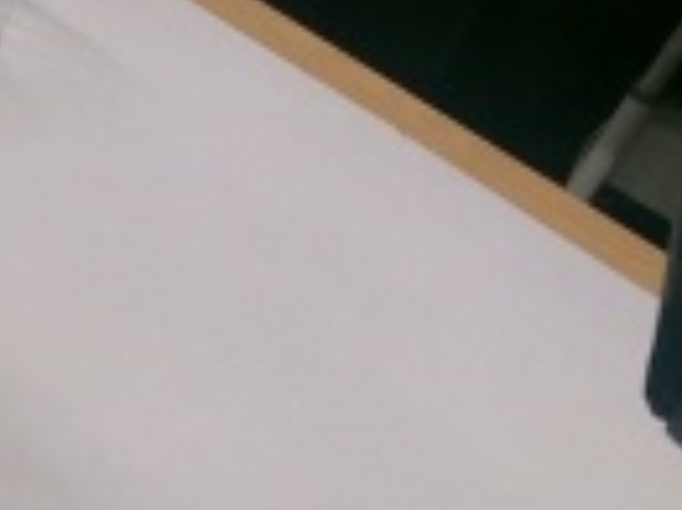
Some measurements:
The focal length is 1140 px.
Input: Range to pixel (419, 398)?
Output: It's 341 millimeters away.
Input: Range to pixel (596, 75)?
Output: It's 1744 millimeters away.
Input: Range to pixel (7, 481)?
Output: It's 242 millimeters away.
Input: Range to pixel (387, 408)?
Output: It's 330 millimeters away.
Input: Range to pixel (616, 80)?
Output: It's 1729 millimeters away.
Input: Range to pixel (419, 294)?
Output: It's 387 millimeters away.
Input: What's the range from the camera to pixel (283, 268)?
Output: 362 millimeters, roughly.
